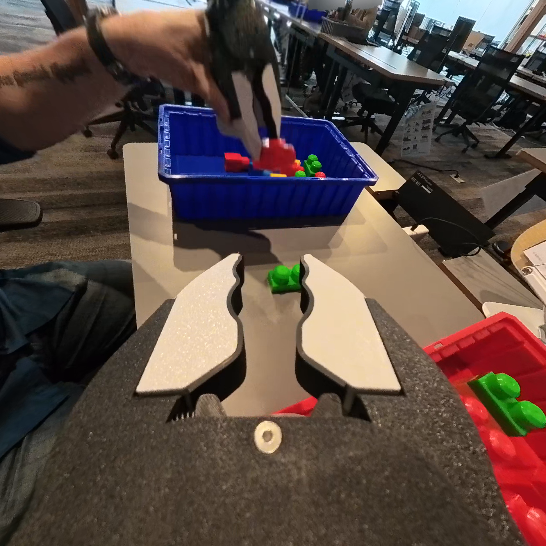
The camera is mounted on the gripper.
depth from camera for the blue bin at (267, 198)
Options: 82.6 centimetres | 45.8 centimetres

45.8 centimetres

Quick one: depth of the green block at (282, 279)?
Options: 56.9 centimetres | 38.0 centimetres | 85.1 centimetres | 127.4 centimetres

38.0 centimetres

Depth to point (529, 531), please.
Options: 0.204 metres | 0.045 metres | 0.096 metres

0.204 metres

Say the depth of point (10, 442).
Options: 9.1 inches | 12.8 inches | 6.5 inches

12.8 inches

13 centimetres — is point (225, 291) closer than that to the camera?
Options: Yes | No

Yes

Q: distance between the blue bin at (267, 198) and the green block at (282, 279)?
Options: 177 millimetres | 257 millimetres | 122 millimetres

177 millimetres

